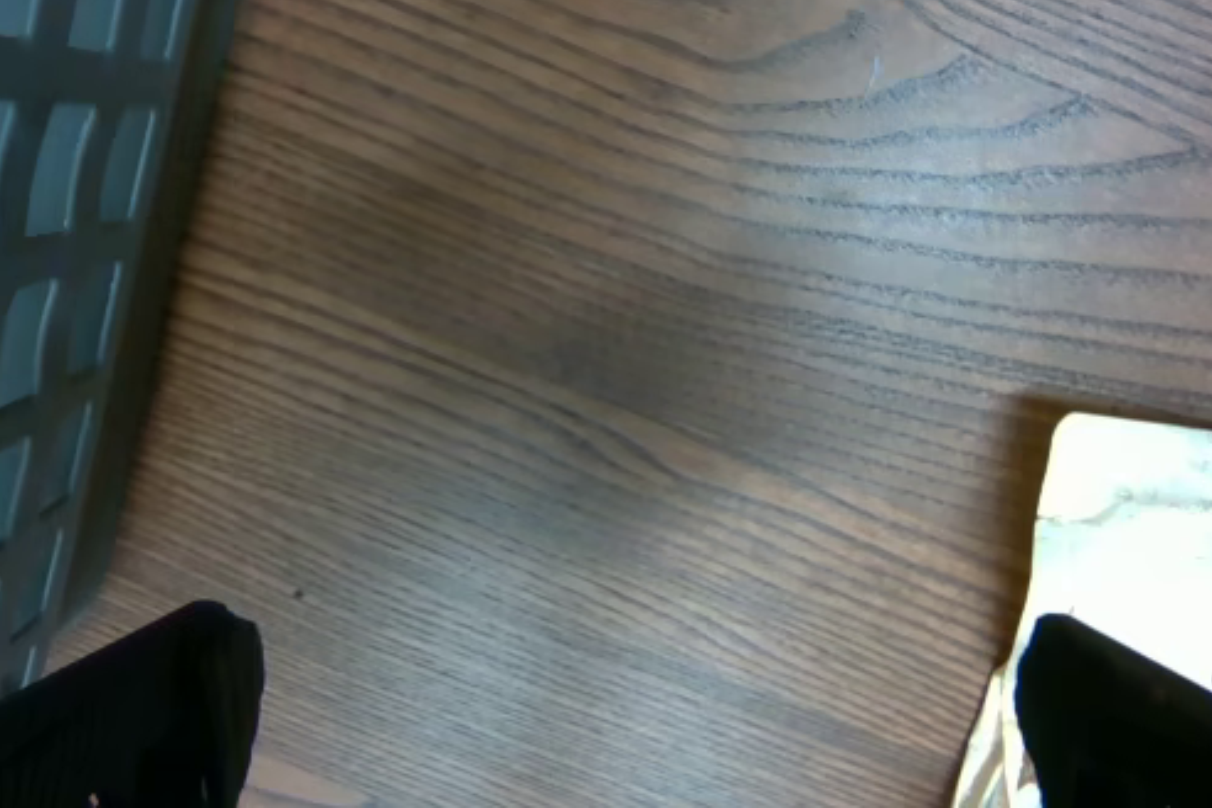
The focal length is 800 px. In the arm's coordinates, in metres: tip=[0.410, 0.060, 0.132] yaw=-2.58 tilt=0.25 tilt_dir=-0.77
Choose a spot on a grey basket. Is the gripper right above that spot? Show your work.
Grey basket: pixel (33, 30)
Going straight down, the gripper lands at: (657, 383)
Offset right in the image: about -0.101 m
Offset up in the image: about 0.079 m
Image right, in the arm's axes = (cos(yaw), sin(yaw)) = (cos(-2.58), sin(-2.58)) = (-0.846, -0.533)
Image up, in the arm's axes = (-sin(yaw), cos(yaw)) = (0.533, -0.846)
Move = offset right * image right + offset up * image up = -0.101 * (-0.846, -0.533) + 0.079 * (0.533, -0.846) = (0.128, -0.013) m
Goal = tip + move = (0.410, 0.060) + (0.128, -0.013) = (0.538, 0.047) m
Distance to move = sqrt(0.128^2 + (-0.013)^2) = 0.129 m
Lined up (within 0.02 m)? 0.129 >= 0.02, so no
